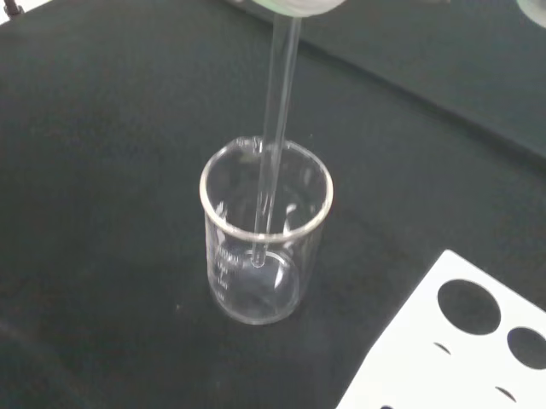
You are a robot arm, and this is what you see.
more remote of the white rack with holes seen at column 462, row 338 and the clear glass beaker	The clear glass beaker
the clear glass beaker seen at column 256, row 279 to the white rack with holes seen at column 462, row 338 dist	4 inches
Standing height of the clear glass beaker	4 inches
